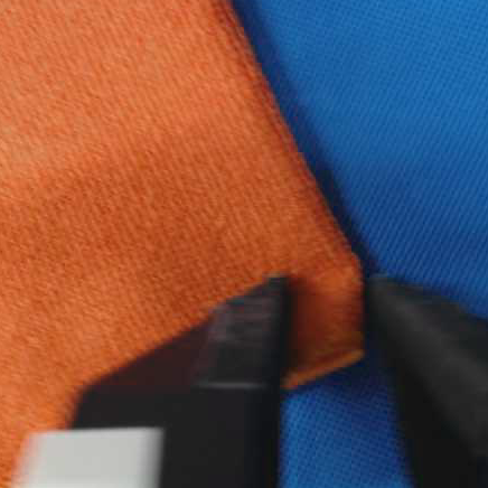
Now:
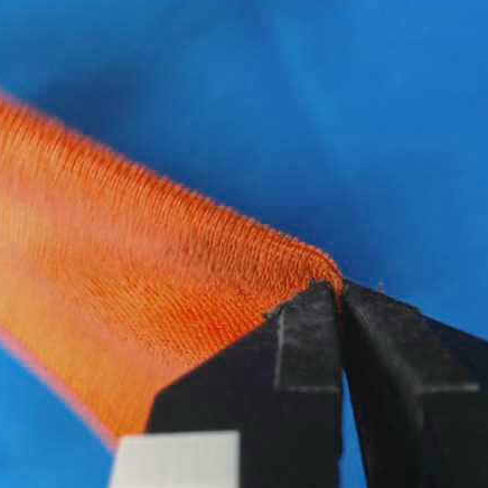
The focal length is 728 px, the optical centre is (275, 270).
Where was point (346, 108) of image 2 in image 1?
out of view
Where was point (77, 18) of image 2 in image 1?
out of view
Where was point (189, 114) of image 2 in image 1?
out of view
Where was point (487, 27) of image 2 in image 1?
out of view
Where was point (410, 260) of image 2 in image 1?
out of view
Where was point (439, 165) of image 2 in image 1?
out of view
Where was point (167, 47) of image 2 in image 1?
out of view
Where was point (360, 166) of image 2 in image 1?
out of view
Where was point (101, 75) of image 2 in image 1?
out of view
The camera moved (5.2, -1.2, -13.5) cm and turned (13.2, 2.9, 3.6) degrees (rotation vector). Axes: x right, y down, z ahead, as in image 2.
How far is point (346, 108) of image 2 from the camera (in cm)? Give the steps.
Same point in image 1: out of view, so can't triangulate
Estimated depth ~ 34.6 cm
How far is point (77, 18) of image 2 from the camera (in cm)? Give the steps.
Same point in image 1: out of view, so can't triangulate
Estimated depth ~ 36.5 cm
